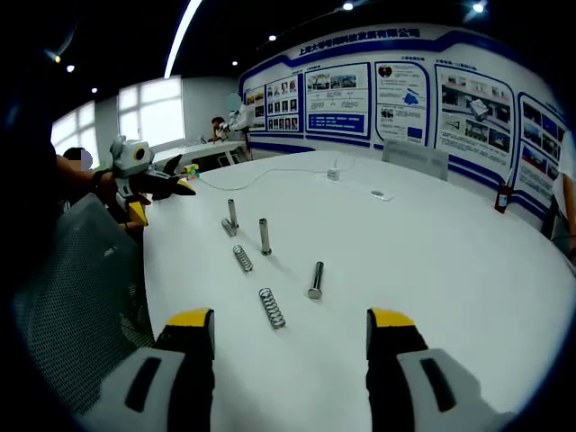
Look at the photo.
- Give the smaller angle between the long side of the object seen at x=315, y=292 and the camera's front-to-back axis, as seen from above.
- About 11 deg
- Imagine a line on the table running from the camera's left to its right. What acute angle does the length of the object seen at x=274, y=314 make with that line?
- About 68 deg
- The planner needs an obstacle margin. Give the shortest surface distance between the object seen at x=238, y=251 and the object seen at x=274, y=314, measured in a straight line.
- About 4.3 cm
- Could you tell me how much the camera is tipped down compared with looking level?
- About 28 deg
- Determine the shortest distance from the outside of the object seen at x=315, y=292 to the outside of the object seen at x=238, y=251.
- About 8.8 cm
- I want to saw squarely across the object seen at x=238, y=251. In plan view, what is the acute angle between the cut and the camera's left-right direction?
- About 32 deg
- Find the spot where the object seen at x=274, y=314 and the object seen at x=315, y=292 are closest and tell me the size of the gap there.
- About 4.0 cm
